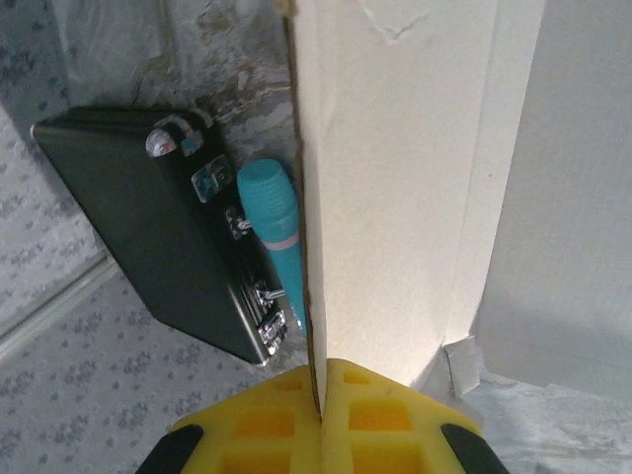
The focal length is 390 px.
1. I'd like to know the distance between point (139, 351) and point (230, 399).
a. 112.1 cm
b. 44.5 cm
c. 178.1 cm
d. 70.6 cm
d. 70.6 cm
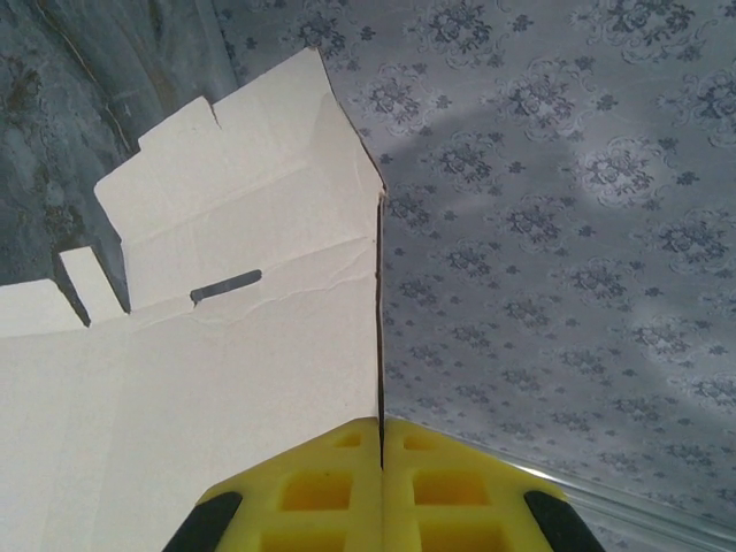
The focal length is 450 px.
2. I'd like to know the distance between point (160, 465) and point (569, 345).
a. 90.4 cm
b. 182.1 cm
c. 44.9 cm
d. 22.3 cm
c. 44.9 cm
